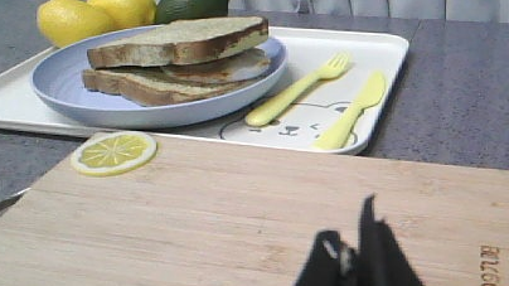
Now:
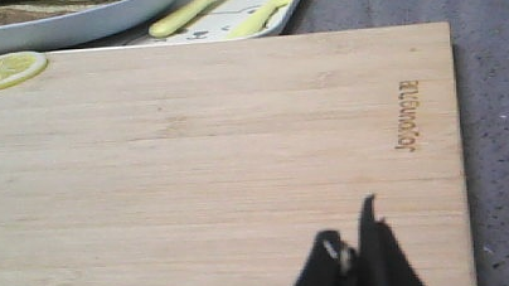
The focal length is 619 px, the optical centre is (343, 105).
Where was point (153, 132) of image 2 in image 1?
[254, 262]
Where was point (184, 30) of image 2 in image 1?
[276, 122]
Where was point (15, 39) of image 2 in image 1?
[130, 120]
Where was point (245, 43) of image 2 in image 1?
[336, 159]
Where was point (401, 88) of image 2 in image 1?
[482, 255]
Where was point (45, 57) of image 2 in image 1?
[155, 141]
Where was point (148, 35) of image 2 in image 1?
[243, 122]
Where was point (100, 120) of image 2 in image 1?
[206, 235]
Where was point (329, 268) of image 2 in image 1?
on the gripper
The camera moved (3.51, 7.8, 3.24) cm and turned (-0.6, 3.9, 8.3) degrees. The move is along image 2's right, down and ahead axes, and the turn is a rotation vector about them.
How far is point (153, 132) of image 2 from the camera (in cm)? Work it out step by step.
In image 1: (254, 262)
Lens distortion: small
With the camera's turn undone = (254, 262) rotated by (0.6, -3.9, -8.3) degrees = (234, 271)
Parallax in y = 271 - 132 = 139 px
Pixels from centre = 271 - 105 = 166 px
Depth = (focal length × move down - pixels from centre × move ahead) / parallax = (619 × 7.8 - 166 × 3.24) / 139 = (4828.2 - 537.84) / 139 = 4290.36 / 139 = 30.9 cm
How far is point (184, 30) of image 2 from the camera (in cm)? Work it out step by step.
In image 1: (276, 122)
Lens distortion: small
With the camera's turn undone = (276, 122) rotated by (0.6, -3.9, -8.3) degrees = (236, 128)
Parallax in y = 128 - 30 = 98 px
Pixels from centre = 128 - 105 = 23 px
Depth = (focal length × move down - pixels from centre × move ahead) / parallax = (619 × 7.8 - 23 × 3.24) / 98 = (4828.2 - 74.52) / 98 = 4753.68 / 98 = 48.5 cm
